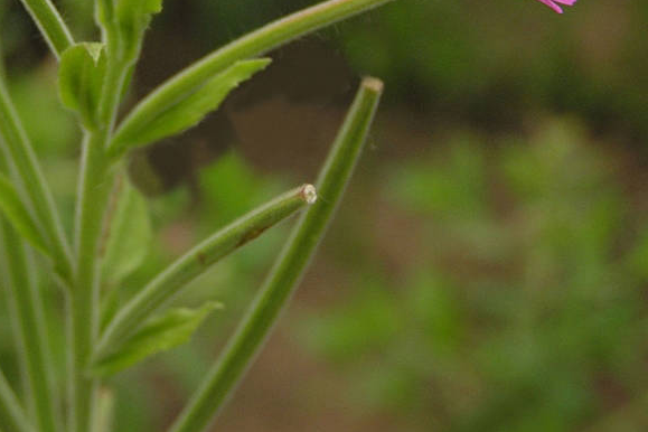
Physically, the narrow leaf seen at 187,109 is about 1.5 cm in length.
